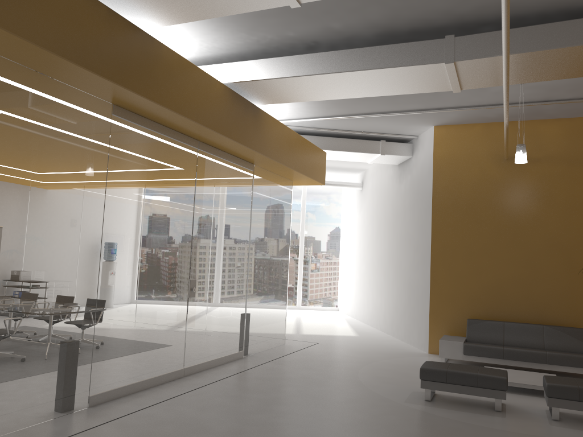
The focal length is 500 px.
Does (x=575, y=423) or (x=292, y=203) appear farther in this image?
(x=292, y=203)

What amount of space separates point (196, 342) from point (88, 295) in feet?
7.34

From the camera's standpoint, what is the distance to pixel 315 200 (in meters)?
18.0

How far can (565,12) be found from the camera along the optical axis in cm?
552

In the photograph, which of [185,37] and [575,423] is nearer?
[575,423]

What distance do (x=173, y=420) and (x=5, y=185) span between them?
2.73 meters

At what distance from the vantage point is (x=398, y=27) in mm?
6052

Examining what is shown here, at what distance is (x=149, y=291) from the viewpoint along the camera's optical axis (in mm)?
6223

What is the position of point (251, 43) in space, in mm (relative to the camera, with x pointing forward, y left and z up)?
(6713, 534, 2328)

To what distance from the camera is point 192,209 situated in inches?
277

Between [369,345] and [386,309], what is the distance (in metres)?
2.19

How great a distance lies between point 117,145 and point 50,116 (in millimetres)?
933

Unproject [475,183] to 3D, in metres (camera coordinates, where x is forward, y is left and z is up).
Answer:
(9.73, -3.55, 0.68)

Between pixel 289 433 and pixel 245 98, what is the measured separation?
15.7 ft

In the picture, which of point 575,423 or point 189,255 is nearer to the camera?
point 575,423

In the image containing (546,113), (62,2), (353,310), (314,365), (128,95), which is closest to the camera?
(62,2)

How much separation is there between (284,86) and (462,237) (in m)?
4.88

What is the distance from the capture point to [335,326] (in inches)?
526

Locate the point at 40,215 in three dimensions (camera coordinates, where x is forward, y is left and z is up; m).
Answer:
(4.74, 2.36, 0.03)

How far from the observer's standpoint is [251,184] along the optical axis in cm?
869

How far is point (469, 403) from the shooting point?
6.23m

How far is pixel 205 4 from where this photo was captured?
4948mm

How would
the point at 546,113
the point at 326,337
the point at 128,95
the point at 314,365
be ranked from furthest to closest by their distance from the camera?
the point at 326,337
the point at 546,113
the point at 314,365
the point at 128,95
